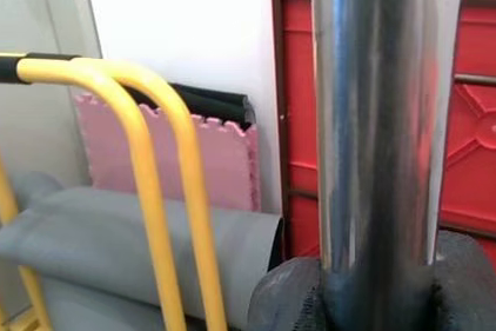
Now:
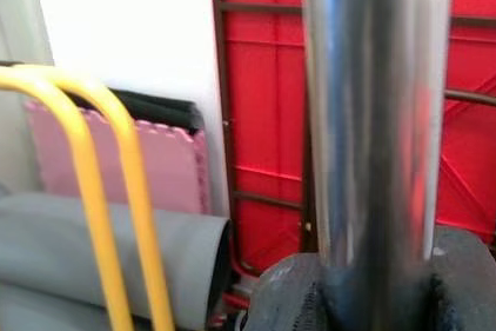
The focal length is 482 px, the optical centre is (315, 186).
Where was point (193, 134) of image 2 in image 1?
[245, 129]
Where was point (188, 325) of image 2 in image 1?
[240, 324]
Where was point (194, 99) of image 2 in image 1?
[247, 92]
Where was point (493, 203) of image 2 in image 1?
out of view
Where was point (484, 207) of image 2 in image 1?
out of view
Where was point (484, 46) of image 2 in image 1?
out of view
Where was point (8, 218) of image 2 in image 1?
[62, 213]
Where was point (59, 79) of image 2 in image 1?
[117, 72]
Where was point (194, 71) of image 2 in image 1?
[247, 63]
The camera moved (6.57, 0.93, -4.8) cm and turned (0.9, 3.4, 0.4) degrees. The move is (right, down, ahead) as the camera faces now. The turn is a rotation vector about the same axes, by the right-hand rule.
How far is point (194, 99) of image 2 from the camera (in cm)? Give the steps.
Same point in image 1: (247, 92)
Lens distortion: small
Without the rotation = (247, 92) rotated by (-0.9, -3.4, -0.4) degrees = (217, 99)
Shift in x = 217 - 194 = 23 px
Pixels from centre = 217 - 315 = -98 px
Depth = (focal length × move right - pixels from centre × move ahead) / shift = (482 × 6.57 - (-98) × (-4.8)) / 23 = (3166.74 - 470.4) / 23 = 2696.34 / 23 = 117.2 cm
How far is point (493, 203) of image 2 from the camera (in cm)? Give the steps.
Same point in image 1: out of view, so can't triangulate
Estimated depth ≈ 89.7 cm
